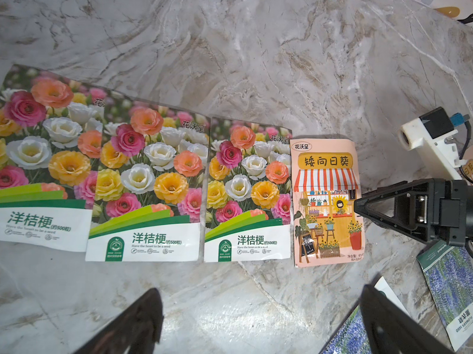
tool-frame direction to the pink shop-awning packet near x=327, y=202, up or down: down
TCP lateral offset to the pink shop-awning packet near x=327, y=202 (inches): 3.8 to the right
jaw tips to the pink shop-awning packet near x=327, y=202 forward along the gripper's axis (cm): 19.1
